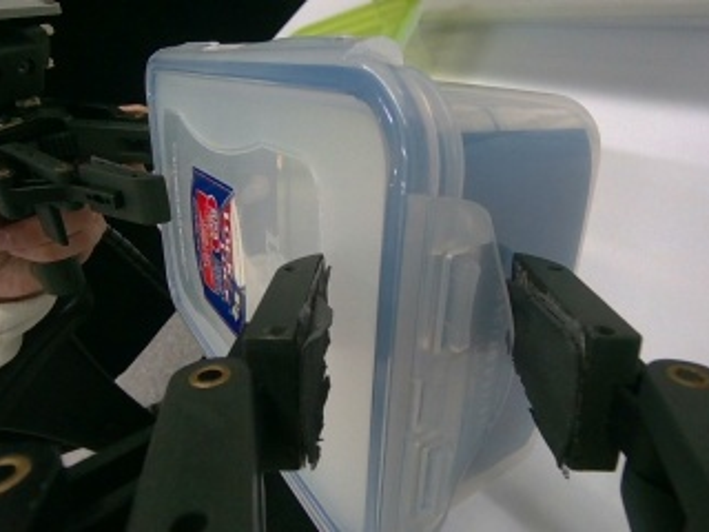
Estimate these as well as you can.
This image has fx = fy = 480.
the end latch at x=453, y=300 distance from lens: 0.101 meters
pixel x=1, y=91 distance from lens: 0.252 meters
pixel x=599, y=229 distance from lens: 0.205 meters
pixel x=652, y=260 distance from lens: 0.184 meters
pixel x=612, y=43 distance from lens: 0.255 meters
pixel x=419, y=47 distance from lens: 0.371 meters
